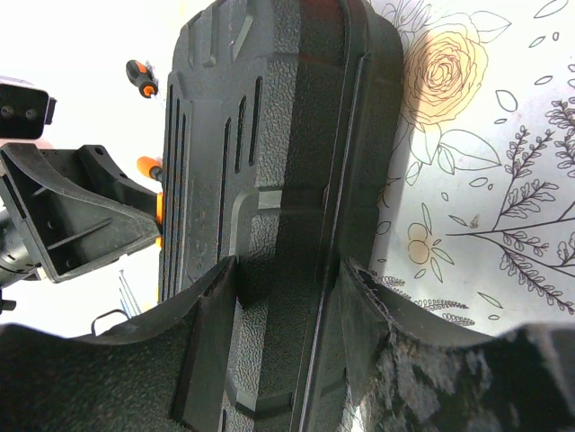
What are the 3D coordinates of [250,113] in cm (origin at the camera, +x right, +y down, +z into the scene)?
(-1.5, -3.9, 12.9)

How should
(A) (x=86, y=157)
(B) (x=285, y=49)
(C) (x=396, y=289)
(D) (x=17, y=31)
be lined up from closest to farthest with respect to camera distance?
(B) (x=285, y=49), (C) (x=396, y=289), (A) (x=86, y=157), (D) (x=17, y=31)

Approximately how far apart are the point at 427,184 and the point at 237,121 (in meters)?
0.08

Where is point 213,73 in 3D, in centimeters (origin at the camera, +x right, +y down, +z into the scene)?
(-3.5, -6.6, 15.7)

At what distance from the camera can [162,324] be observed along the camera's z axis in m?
0.08

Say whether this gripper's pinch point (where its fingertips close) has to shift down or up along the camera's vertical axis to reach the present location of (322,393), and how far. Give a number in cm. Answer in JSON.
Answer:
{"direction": "down", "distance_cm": 6.1}

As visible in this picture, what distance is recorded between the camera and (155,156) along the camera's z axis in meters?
0.51

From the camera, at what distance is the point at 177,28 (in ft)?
1.34

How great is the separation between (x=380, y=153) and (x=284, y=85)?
0.05 m

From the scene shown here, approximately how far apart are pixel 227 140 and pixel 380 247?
0.279ft

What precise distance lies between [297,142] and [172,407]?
86 mm

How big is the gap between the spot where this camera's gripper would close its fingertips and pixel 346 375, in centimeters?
6.6

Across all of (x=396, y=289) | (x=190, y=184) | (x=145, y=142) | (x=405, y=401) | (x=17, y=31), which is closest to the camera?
(x=405, y=401)

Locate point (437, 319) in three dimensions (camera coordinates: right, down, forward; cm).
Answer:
(3.4, 2.3, 8.1)

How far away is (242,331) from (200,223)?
60mm

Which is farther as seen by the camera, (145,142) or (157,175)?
(145,142)

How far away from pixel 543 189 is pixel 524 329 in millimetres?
96

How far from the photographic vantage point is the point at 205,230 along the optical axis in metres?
0.17

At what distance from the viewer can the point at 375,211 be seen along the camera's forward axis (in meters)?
0.16

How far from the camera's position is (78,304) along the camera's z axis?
811 mm

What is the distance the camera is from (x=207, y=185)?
167mm

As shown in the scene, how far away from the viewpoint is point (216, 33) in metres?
0.15

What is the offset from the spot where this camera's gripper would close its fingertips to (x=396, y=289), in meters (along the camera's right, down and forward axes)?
(0.049, 0.013, 0.010)

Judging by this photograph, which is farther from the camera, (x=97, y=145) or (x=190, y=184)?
(x=97, y=145)

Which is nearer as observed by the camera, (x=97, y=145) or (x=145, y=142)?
(x=97, y=145)

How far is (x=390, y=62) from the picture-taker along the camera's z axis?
0.14 meters

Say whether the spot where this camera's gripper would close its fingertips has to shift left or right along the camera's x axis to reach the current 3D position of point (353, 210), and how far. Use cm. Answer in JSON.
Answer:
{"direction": "right", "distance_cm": 2.6}
